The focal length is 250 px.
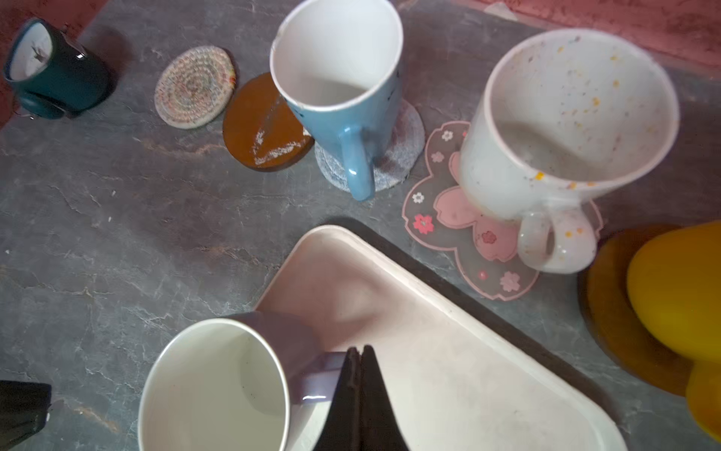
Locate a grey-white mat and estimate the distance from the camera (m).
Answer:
[405, 156], 0.239 m

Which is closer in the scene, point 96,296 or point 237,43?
point 96,296

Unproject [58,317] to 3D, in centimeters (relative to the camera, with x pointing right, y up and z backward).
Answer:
(-31.2, -9.5, -26.5)

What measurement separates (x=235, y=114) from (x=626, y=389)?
40.2 cm

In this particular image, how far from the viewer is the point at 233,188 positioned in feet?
0.88

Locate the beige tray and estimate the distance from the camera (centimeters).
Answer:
(448, 332), 20.1 centimeters

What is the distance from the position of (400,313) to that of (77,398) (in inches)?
12.42

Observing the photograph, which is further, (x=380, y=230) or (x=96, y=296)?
(x=96, y=296)

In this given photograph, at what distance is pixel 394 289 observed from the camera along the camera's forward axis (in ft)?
0.71

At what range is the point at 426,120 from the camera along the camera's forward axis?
0.825 feet

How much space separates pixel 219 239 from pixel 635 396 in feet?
1.17

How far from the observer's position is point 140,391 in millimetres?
233

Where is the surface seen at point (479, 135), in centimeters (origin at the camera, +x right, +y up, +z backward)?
(7.3, 4.7, -14.9)

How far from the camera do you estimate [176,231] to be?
26.7 cm

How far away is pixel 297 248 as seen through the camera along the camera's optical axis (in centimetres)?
22.6

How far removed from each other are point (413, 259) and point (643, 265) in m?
0.15

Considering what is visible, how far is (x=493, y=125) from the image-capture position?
5.34 inches

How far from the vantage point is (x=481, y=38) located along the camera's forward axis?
0.862 feet

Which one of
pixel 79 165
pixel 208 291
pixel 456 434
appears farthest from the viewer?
pixel 79 165
